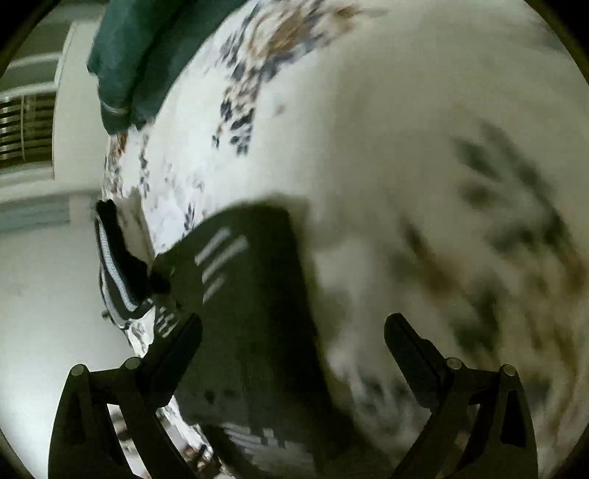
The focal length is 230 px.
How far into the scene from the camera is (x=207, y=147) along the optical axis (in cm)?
18.7

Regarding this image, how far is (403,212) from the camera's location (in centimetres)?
10.1

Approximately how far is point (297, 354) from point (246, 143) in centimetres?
16.1

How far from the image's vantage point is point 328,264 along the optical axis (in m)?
0.135

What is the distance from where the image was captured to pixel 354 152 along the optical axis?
0.110 metres

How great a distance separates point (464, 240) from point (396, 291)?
0.046m

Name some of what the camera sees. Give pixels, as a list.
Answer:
- teal garment (136,63)

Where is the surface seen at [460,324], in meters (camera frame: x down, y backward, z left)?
(0.039, -0.090, -0.089)

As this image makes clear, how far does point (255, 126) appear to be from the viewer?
15.0cm

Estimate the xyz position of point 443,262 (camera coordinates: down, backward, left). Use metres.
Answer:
(0.006, -0.094, -0.075)

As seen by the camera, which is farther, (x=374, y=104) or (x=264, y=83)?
(x=264, y=83)

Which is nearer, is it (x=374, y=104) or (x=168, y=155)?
(x=374, y=104)

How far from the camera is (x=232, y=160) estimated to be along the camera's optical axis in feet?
0.555

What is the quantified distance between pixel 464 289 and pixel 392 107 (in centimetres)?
10.0

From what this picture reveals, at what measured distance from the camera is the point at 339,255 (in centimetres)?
13.0

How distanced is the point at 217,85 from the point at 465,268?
24.9 cm

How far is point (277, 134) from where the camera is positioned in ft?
0.458

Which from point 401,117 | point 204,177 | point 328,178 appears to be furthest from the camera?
point 204,177
